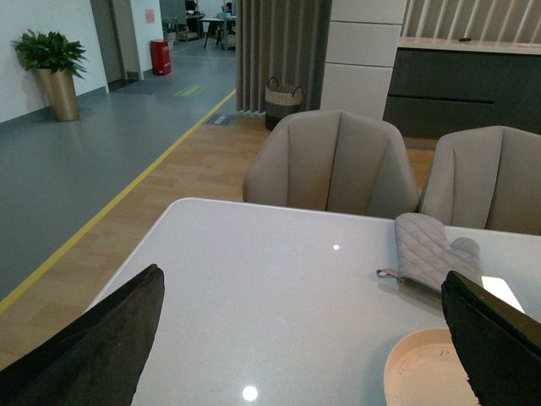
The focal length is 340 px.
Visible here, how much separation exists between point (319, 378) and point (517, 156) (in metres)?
0.80

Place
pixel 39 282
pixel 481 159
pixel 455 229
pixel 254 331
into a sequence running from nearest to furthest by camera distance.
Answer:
pixel 254 331, pixel 455 229, pixel 481 159, pixel 39 282

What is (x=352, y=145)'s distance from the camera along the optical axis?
0.93m

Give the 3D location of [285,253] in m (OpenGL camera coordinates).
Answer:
(0.031, -0.091, -0.676)

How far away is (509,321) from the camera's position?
0.250ft

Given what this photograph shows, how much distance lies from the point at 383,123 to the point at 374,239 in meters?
0.36

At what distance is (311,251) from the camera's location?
0.68 metres

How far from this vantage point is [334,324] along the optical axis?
20.62 inches

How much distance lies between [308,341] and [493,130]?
2.513ft

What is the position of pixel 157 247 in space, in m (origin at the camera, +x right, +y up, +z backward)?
(-0.227, -0.080, -0.681)

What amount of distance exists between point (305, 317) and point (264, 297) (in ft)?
0.26

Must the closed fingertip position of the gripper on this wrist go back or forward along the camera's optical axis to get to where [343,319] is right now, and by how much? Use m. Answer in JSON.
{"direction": "forward", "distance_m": 0.431}

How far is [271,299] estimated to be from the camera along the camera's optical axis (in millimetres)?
565

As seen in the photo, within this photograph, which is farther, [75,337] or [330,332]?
[330,332]

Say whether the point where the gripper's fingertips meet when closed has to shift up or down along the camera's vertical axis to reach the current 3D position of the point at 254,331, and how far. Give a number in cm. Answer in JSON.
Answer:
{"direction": "down", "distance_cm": 16.6}

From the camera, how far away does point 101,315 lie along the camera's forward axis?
0.07 m

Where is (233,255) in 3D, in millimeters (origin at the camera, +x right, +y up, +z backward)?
(-71, -94, -667)

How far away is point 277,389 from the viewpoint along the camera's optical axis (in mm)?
429

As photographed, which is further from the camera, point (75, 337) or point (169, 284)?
point (169, 284)

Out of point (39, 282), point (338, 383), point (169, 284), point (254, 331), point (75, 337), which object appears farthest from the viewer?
point (39, 282)

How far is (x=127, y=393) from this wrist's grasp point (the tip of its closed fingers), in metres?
0.05

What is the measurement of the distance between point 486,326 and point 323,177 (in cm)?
91.6

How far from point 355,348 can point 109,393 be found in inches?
18.52

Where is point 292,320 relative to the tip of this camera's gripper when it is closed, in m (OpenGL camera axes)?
(0.027, -0.156, -0.425)

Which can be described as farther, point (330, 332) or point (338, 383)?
point (330, 332)

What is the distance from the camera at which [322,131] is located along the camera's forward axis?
929 millimetres

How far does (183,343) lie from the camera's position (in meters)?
0.48
